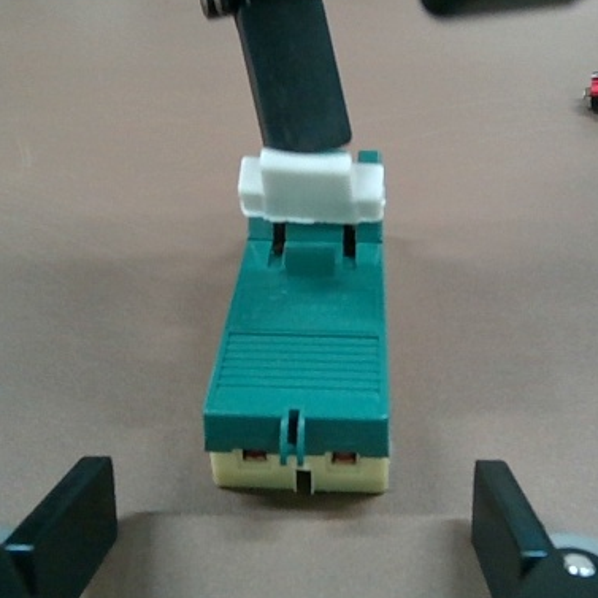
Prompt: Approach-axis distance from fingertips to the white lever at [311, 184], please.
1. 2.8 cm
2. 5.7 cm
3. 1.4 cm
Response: 3

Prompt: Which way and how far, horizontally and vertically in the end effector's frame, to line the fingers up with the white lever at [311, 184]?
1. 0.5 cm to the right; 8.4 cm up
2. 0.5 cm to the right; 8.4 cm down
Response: 1

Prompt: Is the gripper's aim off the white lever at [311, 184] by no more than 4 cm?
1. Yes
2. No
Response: 2

